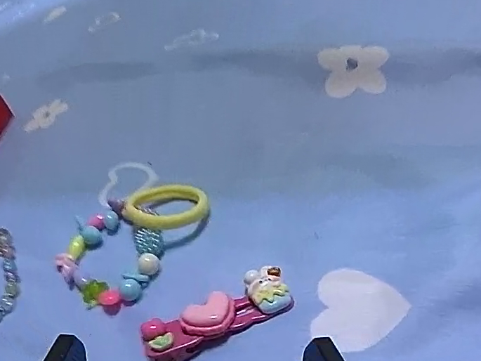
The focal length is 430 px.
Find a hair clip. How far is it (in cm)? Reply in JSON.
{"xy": [206, 324], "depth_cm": 15.7}
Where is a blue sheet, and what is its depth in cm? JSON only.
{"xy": [448, 93], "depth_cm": 19.3}
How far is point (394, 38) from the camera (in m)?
0.241
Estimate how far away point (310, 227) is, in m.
0.177
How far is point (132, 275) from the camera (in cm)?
19.2
